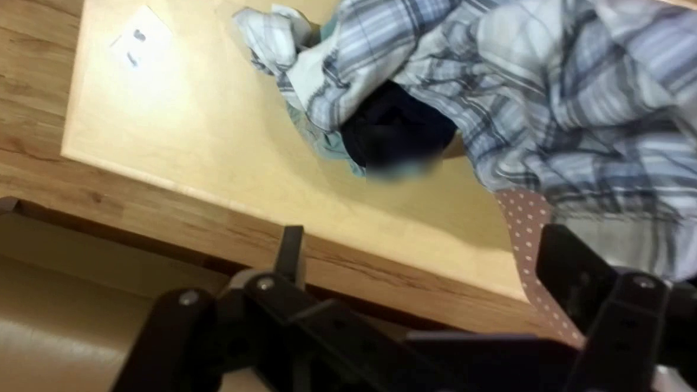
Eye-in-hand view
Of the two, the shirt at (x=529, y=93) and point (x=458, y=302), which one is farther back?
point (x=458, y=302)
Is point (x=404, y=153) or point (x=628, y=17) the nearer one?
point (x=628, y=17)
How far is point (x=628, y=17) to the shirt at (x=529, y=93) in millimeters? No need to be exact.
80 mm
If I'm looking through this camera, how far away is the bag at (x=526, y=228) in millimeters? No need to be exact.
509 mm
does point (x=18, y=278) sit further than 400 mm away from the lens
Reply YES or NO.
YES
